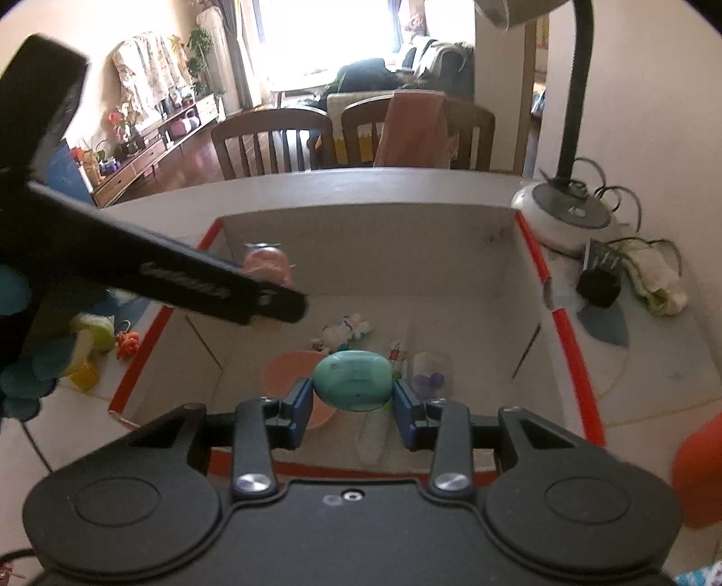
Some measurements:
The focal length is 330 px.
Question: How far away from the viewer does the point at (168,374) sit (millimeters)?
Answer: The camera is 214 mm from the point at (168,374).

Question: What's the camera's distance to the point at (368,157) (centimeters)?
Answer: It's roughly 100.2 cm from the lens.

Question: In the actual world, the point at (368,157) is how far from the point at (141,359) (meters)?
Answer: The distance is about 0.979 m.

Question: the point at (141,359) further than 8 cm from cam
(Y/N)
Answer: Y

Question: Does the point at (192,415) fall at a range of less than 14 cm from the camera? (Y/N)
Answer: Y

